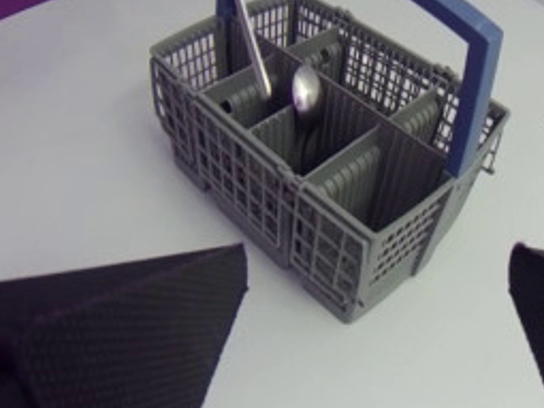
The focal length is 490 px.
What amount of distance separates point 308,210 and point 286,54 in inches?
4.91

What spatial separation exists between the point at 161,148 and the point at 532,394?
366 millimetres

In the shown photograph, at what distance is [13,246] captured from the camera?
0.370 metres

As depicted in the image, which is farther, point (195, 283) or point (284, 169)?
point (284, 169)

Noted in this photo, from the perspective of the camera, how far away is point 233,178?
1.037ft

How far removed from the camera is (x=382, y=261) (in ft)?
0.907

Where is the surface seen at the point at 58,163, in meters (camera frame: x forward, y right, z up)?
(0.426, -0.203, 0.031)

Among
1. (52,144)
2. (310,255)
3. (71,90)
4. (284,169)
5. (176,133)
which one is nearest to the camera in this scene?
(284,169)

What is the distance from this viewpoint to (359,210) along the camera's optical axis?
0.327 meters

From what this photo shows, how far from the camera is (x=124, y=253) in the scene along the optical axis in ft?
1.211

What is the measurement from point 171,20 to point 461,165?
1.478ft

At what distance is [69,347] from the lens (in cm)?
5.5

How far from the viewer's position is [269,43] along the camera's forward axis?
33.7 cm

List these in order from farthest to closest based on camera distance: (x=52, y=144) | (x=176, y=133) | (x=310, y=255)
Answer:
(x=52, y=144) > (x=176, y=133) > (x=310, y=255)

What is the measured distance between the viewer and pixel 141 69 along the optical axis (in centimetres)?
51.3

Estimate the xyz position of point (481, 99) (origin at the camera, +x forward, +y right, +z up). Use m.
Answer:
(0.219, 0.102, 0.051)

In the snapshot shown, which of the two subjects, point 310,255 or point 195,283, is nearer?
point 195,283

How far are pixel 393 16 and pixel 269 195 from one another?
0.414 meters

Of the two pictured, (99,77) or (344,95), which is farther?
(99,77)

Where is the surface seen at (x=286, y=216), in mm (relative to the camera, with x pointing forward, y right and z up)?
(291, 9, -8)

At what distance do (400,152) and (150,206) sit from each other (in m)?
0.213

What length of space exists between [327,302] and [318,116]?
0.127 metres

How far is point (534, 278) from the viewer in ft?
0.285
